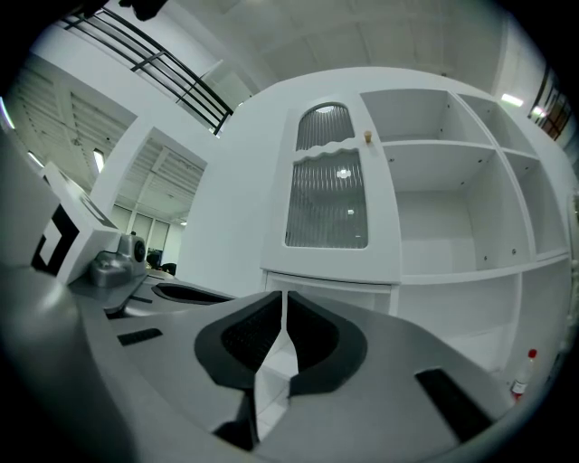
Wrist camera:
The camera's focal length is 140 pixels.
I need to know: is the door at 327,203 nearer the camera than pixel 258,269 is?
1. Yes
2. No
1.

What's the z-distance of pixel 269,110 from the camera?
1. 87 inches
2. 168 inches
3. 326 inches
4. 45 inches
4.

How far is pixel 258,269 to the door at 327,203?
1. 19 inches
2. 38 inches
1.

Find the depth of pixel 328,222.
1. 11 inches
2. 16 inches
1.

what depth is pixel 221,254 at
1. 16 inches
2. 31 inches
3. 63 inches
2.

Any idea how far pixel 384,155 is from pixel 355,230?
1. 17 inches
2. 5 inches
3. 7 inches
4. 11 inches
3.

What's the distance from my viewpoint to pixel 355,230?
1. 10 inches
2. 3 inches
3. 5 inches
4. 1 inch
1.

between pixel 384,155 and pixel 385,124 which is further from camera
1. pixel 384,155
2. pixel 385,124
2.

